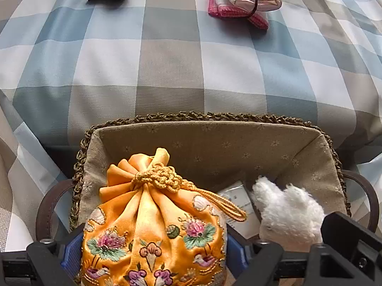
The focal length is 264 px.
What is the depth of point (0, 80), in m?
0.238
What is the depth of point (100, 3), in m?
0.281
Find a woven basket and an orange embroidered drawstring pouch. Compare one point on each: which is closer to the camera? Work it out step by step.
Woven basket: at (206, 117), depth ≈ 22.0 cm
Orange embroidered drawstring pouch: at (153, 237), depth ≈ 10.4 cm
Comparison: 10.4 < 22.0
Closer to the camera: orange embroidered drawstring pouch
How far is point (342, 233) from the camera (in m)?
0.099
